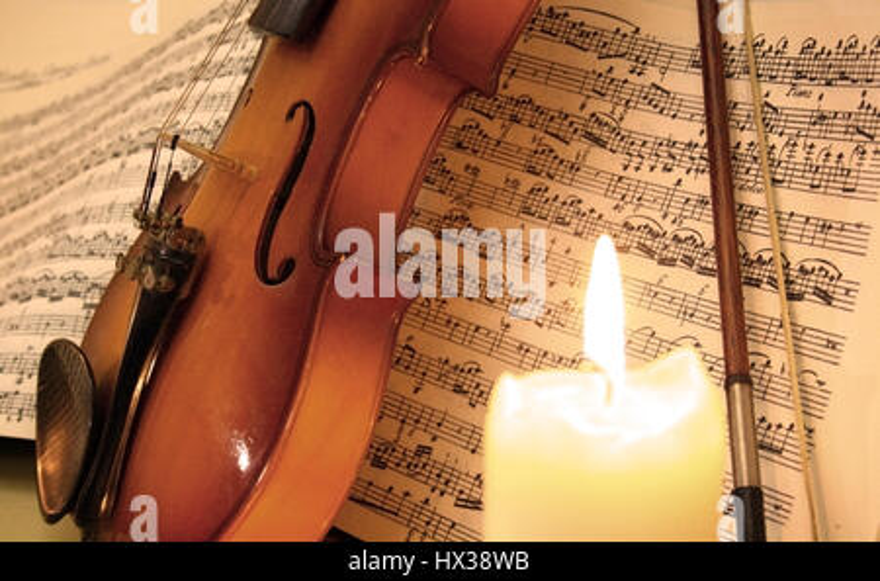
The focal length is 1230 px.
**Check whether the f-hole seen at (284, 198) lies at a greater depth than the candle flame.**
yes

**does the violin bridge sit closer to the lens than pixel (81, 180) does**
yes

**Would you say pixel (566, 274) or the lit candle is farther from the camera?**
pixel (566, 274)

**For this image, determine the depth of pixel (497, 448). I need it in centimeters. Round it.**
32cm

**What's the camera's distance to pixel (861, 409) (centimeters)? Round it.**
41cm

